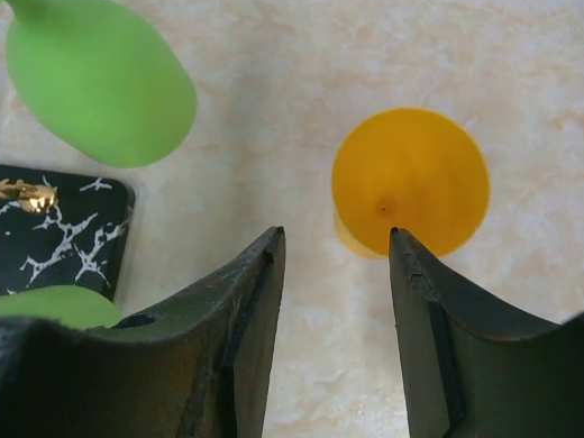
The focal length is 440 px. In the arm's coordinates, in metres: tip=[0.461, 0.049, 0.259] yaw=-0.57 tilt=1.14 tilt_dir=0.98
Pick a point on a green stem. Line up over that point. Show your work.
Green stem: at (28, 5)
Where the gripper would land: (329, 267)
Error right in the picture ≈ -0.123 m
Error up in the picture ≈ 0.090 m
Picture right, in the arm's axes = (cos(yaw), sin(yaw)) = (cos(-0.57), sin(-0.57)) = (0.842, -0.540)
Picture up, in the arm's axes = (-sin(yaw), cos(yaw)) = (0.540, 0.842)
Move = error right · picture right + error up · picture up = -0.123 · (0.842, -0.540) + 0.090 · (0.540, 0.842) = (-0.055, 0.142) m
New position = tip + move = (0.461, 0.049) + (-0.055, 0.142) = (0.406, 0.191) m
Length of the move = √((-0.055)² + 0.142²) = 0.152 m
Already lined up (within 0.02 m)? 0.152 ≥ 0.02, so no
